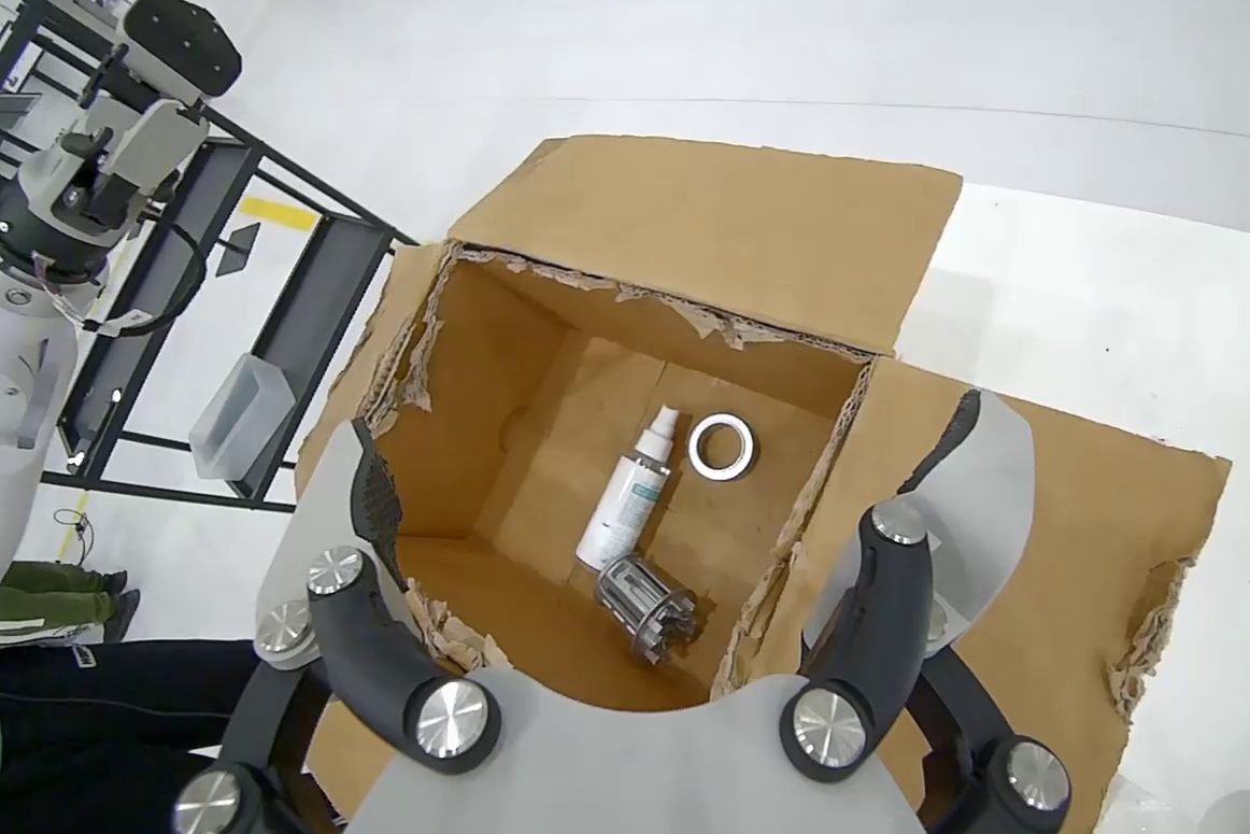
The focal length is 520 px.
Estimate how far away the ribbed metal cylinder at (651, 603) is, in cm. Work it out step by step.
Actual size ≈ 6.9 cm
Opposite edges: (621, 558), (678, 644)
Apparent size = sqrt((678 - 621)^2 + (644 - 558)^2) = 103 px
Depth = focal length * actual size / apparent size = 520 * 6.9 / 103 = 34.8 cm
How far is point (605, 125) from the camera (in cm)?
158.1
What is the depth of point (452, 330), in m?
0.386
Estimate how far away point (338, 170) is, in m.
2.157
